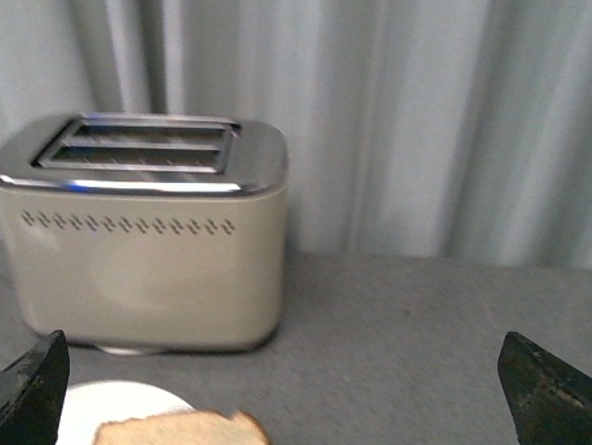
In the image, is the toaster up or down from the plate at pixel (92, 404)?
A) up B) down
A
Is the toaster narrow enough relative to a 40 cm gripper opening?
A) Yes B) No
A
Is it left or right that the toaster needs to move in order to be horizontally centred in the image?
A) left B) right
B
